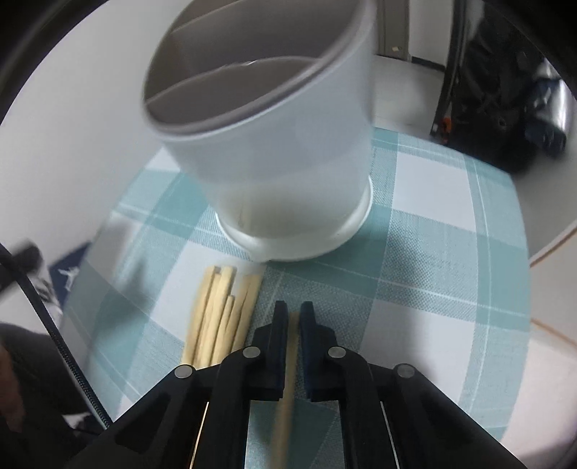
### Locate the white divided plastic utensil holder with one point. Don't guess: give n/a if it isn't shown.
<289, 152>

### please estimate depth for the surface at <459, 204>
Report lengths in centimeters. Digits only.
14.5

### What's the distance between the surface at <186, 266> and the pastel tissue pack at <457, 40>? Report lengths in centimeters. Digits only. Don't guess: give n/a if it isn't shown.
n/a

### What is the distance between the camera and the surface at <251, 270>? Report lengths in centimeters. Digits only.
14.6

